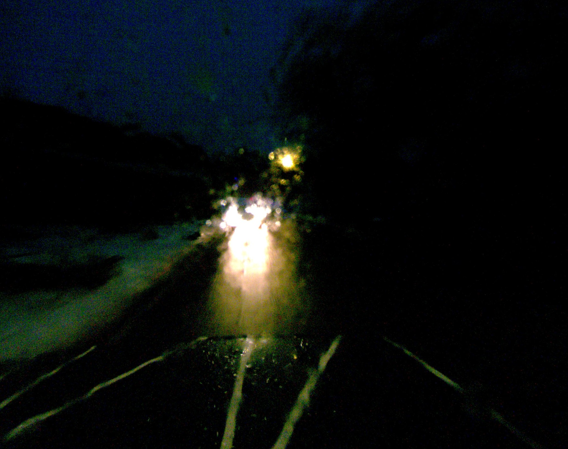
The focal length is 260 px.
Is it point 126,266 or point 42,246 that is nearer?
point 126,266

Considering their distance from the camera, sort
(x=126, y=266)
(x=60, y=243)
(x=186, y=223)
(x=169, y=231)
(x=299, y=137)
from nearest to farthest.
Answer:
(x=126, y=266)
(x=60, y=243)
(x=299, y=137)
(x=169, y=231)
(x=186, y=223)

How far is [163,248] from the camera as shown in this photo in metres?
8.88

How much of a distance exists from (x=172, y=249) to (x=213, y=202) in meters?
20.1

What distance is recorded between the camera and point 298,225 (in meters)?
15.0

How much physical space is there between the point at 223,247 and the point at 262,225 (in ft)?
18.6

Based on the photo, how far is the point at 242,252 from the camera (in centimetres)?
879

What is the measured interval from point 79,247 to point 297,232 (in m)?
8.45

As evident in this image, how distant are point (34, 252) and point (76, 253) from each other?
136cm

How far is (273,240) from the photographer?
9.19 metres

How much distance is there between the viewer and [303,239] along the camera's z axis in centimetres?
967

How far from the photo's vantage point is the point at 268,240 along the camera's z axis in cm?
923

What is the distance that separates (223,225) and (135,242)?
869 centimetres

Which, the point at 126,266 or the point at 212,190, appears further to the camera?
the point at 212,190

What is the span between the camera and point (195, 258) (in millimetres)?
8021

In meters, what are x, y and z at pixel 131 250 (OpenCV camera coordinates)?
(-5.10, 0.90, 8.28)

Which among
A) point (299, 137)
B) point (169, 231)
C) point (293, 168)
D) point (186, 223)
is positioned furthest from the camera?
point (293, 168)

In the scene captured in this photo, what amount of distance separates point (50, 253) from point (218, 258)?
527 centimetres

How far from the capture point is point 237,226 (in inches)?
646

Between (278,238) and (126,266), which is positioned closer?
(126,266)

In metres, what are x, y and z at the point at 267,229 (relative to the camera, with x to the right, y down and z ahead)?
(-0.84, 0.22, 13.06)

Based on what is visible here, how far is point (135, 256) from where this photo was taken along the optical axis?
7484mm

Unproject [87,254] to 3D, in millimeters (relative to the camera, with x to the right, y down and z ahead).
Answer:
(-5992, 943, 7385)
